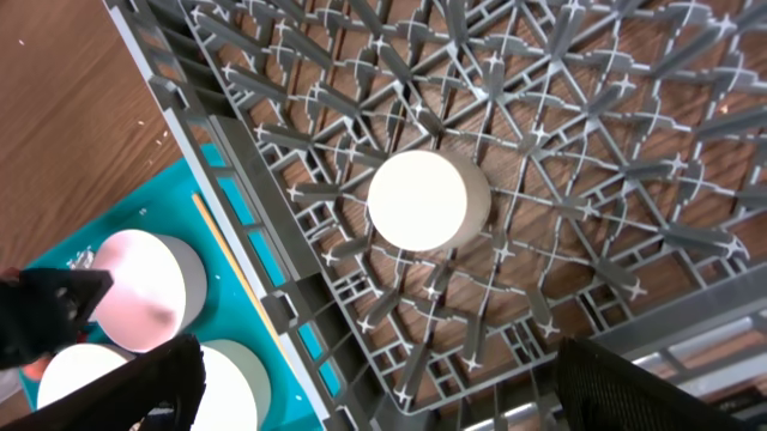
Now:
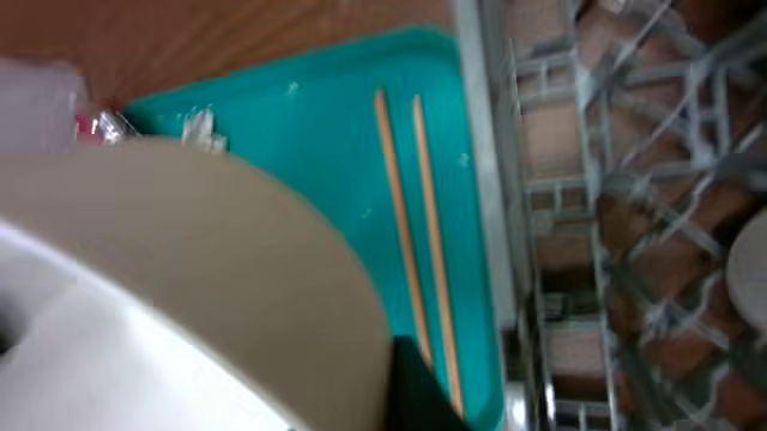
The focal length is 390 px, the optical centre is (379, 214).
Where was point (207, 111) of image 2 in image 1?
[88, 252]
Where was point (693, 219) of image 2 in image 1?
hidden
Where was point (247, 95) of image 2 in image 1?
[113, 228]
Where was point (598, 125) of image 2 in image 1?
[318, 166]
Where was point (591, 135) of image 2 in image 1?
[317, 173]
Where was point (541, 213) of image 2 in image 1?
[312, 231]
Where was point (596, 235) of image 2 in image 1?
[345, 231]
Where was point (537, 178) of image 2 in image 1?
[302, 210]
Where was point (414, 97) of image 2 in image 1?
hidden
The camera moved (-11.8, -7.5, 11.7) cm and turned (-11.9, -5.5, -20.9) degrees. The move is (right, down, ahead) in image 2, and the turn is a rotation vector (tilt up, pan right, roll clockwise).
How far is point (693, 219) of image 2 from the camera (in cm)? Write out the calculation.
Match in image 1: hidden, so can't triangulate
Depth ≈ 21.5 cm
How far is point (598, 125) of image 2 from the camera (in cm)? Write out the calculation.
Match in image 1: (318, 166)
Lens distortion: small
Corrected for the turn = (318, 166) rotated by (11.9, 5.5, 20.9) degrees = (390, 70)
Disparity in x = 390 - 598 = -208 px
Pixels from centre = 390 - 379 = 11 px
Depth = (focal length · move right - pixels from centre · move ahead) / disparity = (390 · (-11.8) - 11 · 11.7) / (-208) = (-4602 - 128.7) / (-208) = -4730.7 / (-208) = 22.7 cm
